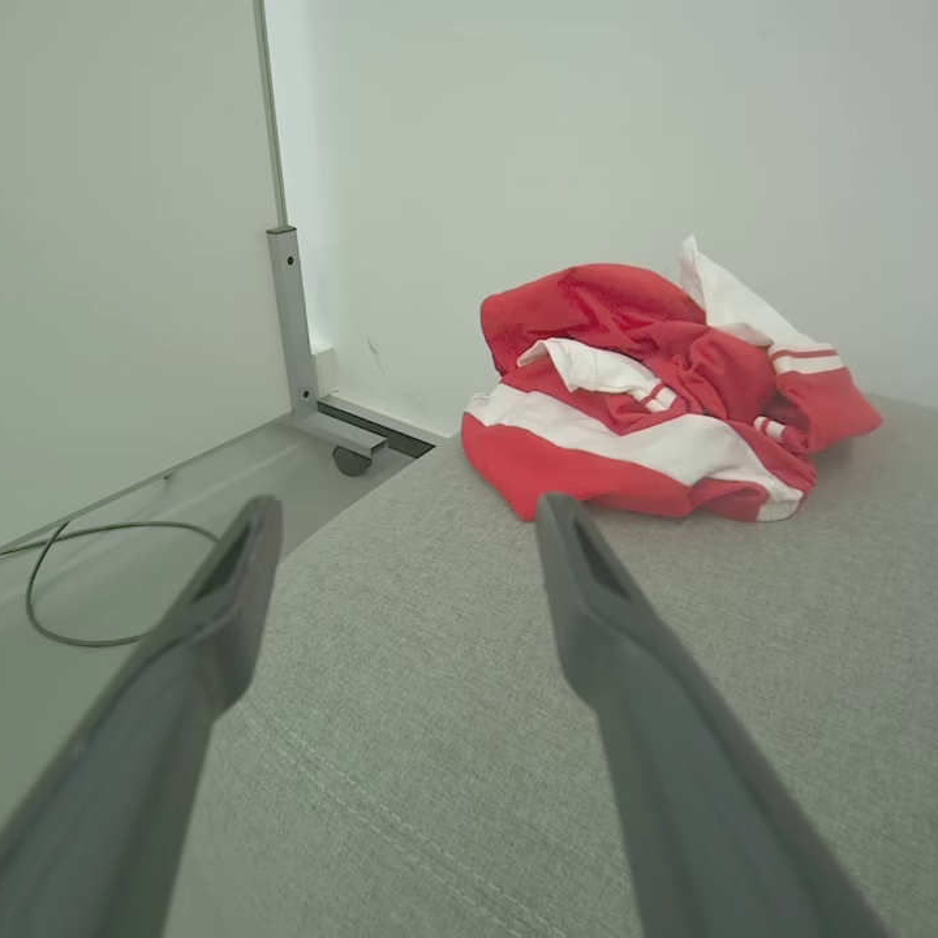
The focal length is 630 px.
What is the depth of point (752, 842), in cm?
6.1
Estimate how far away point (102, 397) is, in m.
0.81
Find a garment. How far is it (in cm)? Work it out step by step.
Pixel: (661, 416)
Edges: (498, 381), (854, 383)
Size in pixels = sqrt((854 - 498)^2 + (383 - 381)^2) = 356 px
True size ≈ 21.5 cm
Depth = focal length * true size / size in pixels = 630 * 21.5 / 356 = 38.0 cm
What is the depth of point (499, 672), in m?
0.29
